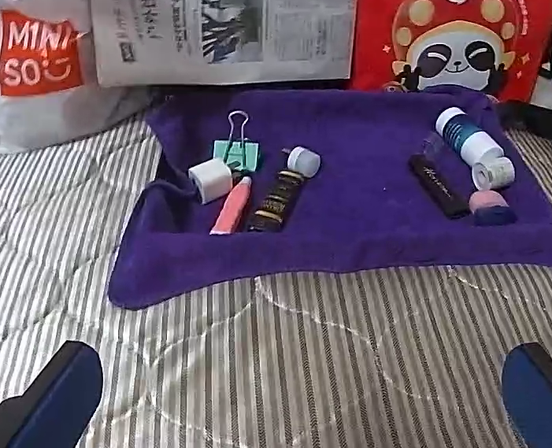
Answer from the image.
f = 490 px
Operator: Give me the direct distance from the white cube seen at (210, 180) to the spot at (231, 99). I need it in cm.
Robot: It comes to 12.5cm.
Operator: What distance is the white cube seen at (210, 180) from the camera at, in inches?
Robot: Around 15.6in.
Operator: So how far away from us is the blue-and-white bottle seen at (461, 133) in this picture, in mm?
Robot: 446mm, roughly.
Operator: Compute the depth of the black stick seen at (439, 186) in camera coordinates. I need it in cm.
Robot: 41.5cm, roughly.
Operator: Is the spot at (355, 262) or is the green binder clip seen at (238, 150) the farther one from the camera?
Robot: Looks like the green binder clip seen at (238, 150).
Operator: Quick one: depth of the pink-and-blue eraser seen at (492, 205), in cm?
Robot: 38.5cm or so.
